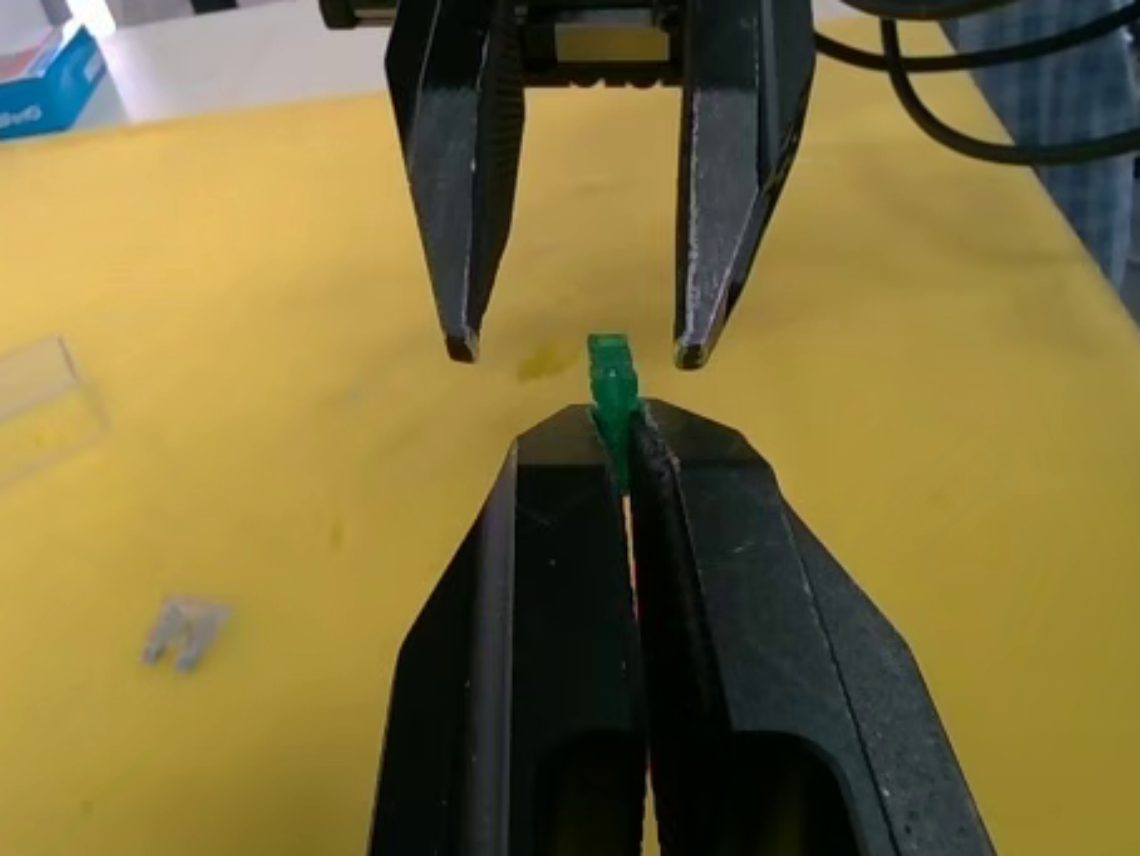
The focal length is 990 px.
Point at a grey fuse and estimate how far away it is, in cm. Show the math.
Location: (179, 631)
Edges: (174, 662), (200, 600)
Size in the image = sqrt((200 - 174)^2 + (662 - 600)^2) = 67 px
Real size ≈ 1.7 cm
Distance from the camera = focal length * real size / size in the image = 990 * 1.7 / 67 = 25.1 cm
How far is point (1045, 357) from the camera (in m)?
0.267
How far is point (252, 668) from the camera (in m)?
0.231
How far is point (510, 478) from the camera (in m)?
0.078
